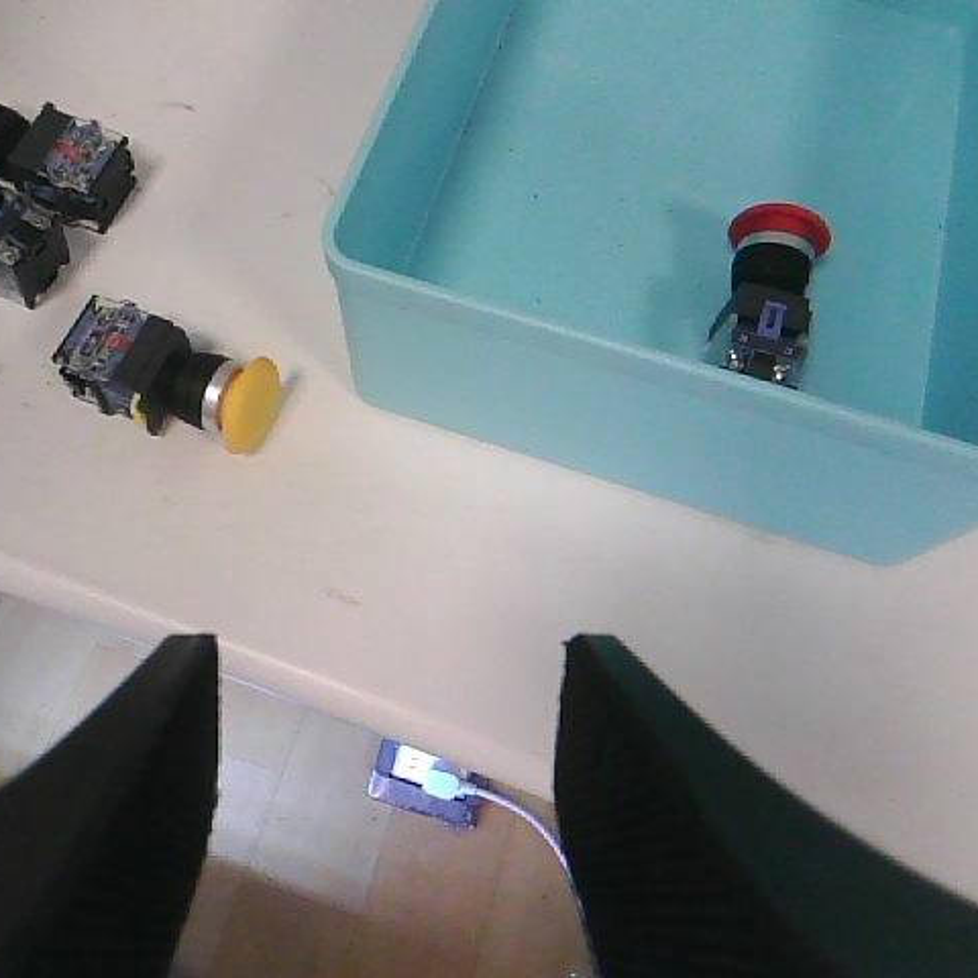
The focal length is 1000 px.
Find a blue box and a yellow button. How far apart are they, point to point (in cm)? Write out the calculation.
Blue box: pixel (565, 153), depth ~ 45.4 cm
Yellow button: pixel (253, 398), depth ~ 37.3 cm
Gap across the image ~ 17.4 cm
Depth gap = 45.4 - 37.3 = 8.1 cm
Distance = sqrt(gap across the image**2 + depth gap**2) = sqrt(17.4**2 + 8.1**2) = 19.2 cm
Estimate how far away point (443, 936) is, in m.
0.990
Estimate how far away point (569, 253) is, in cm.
43.1
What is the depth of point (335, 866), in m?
1.010
